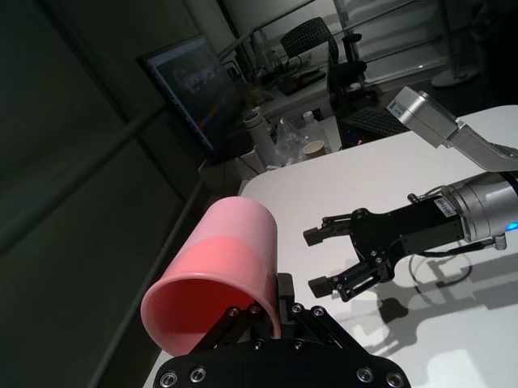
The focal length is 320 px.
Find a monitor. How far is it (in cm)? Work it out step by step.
Pixel: (188, 73)
Edge pixels: (169, 46), (229, 132)
Size in the image = sqrt((229 - 169)^2 + (132 - 46)^2) = 105 px
Real size ≈ 35.5 cm
Depth = focal length * real size / size in the image = 320 * 35.5 / 105 = 108.2 cm
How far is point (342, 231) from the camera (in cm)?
35.9
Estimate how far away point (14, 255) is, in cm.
78.1
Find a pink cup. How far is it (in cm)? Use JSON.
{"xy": [223, 268], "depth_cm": 13.7}
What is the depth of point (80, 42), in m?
1.214
